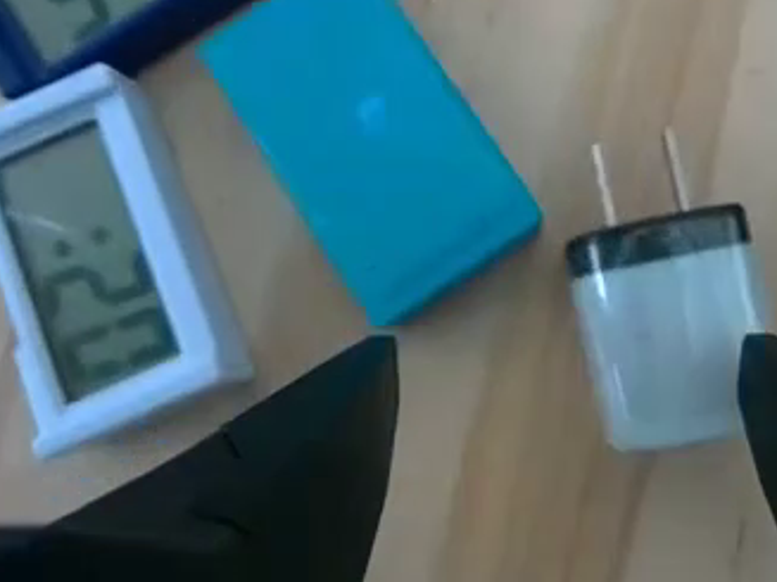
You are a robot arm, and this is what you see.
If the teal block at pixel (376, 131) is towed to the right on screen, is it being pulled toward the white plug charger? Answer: Yes.
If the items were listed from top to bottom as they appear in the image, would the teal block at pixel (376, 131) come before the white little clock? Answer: Yes.
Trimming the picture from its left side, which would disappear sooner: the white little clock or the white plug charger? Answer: The white little clock.
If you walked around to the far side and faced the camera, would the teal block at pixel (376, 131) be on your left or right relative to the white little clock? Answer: Left.
